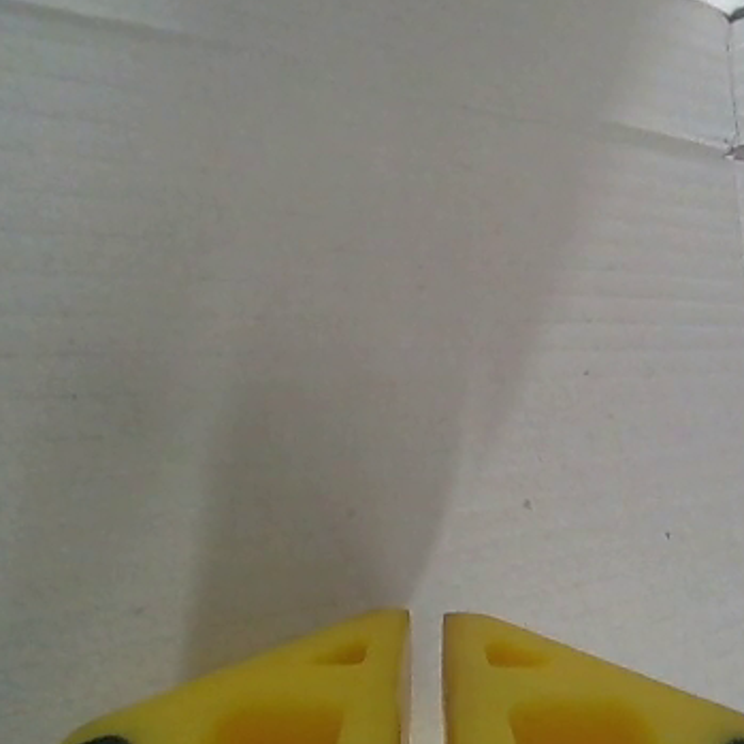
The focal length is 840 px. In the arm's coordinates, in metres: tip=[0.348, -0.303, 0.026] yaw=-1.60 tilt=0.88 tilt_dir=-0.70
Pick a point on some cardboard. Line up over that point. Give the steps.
Cardboard: at (267, 250)
Where the gripper would land: (383, 643)
Gap right in the image ≈ -0.017 m
Gap up in the image ≈ 0.046 m
Image right, in the arm's axes = (cos(yaw), sin(yaw)) = (cos(-1.60), sin(-1.60)) = (-0.029, -1.000)
Image up, in the arm's axes = (-sin(yaw), cos(yaw)) = (1.000, -0.029)
Move = gap right × image right + gap up × image up = -0.017 × (-0.029, -1.000) + 0.046 × (1.000, -0.029) = (0.046, 0.016) m
Target = tip + move = (0.348, -0.303) + (0.046, 0.016) = (0.394, -0.287) m
Length of the move = √(0.046² + 0.016²) = 0.049 m
Lined up before the move (within 0.02 m)? 0.049 ≥ 0.02, so no
